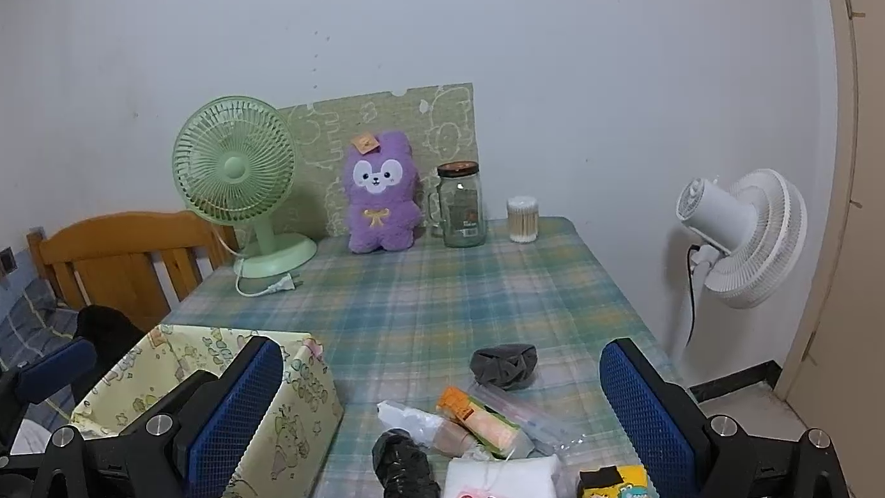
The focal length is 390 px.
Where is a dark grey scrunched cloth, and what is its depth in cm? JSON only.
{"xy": [503, 365], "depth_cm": 32.7}
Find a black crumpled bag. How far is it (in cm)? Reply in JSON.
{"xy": [405, 482], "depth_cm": 22.3}
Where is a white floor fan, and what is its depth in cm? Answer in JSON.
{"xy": [744, 230], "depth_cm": 57.6}
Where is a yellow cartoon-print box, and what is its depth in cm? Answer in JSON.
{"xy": [291, 436], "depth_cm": 23.9}
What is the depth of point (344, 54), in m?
0.686
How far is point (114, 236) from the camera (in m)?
0.787
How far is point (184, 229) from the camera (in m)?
0.776
